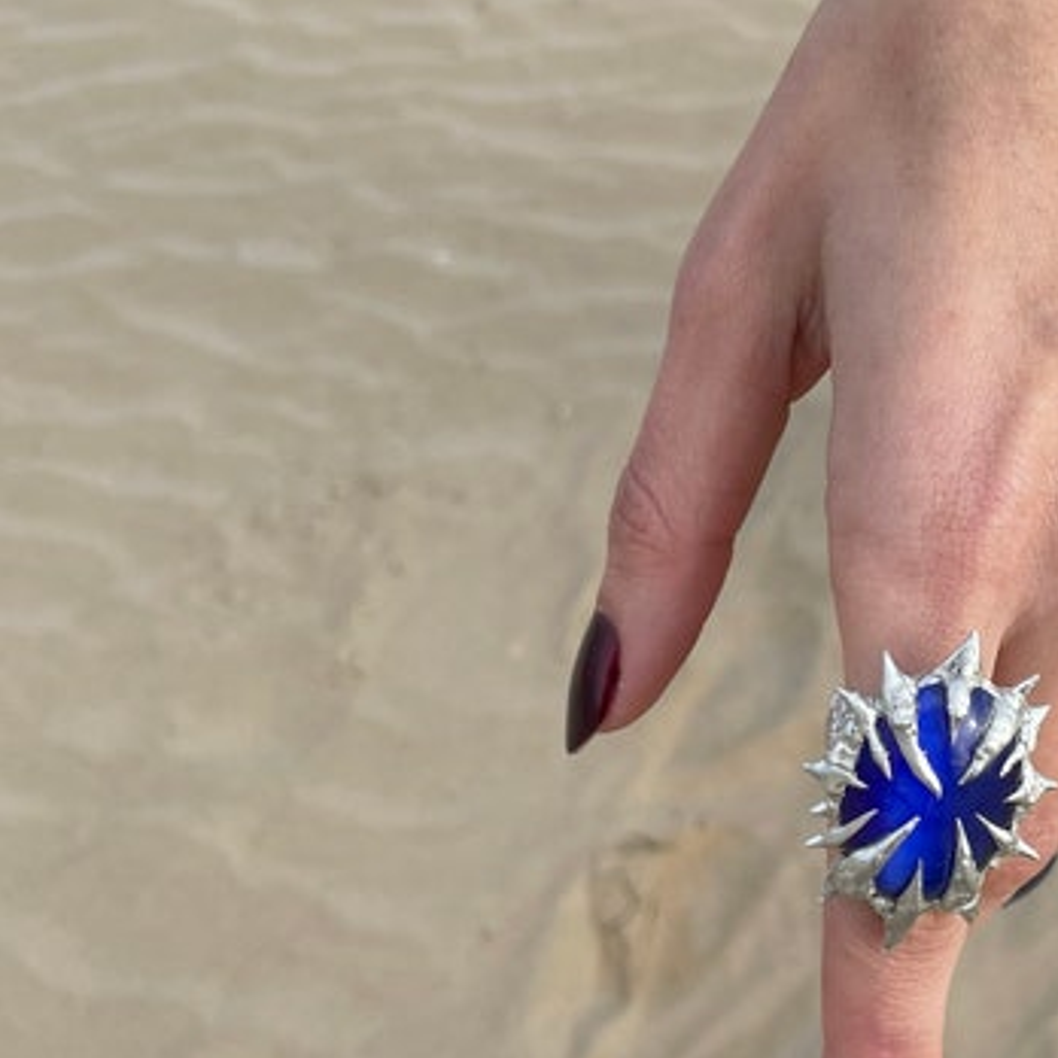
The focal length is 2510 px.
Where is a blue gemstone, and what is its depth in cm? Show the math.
Pixel: (925, 801)
Opposite edges: (892, 898), (974, 688)
Size in the image = √((974 - 892)² + (898 - 688)²) = 225 px
Actual size ≈ 2.8 cm
Depth = focal length × actual size / size in the image = 2510 × 2.8 / 225 = 31.2 cm
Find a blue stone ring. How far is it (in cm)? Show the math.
Pixel: (925, 788)
Opposite edges: (886, 940), (980, 639)
Size in the image = √((980 - 886)² + (940 - 639)²) = 315 px
Actual size ≈ 3.9 cm
Depth = focal length × actual size / size in the image = 2510 × 3.9 / 315 = 31.1 cm
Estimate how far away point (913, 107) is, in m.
0.296
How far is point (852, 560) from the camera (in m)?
0.295
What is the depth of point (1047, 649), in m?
0.310
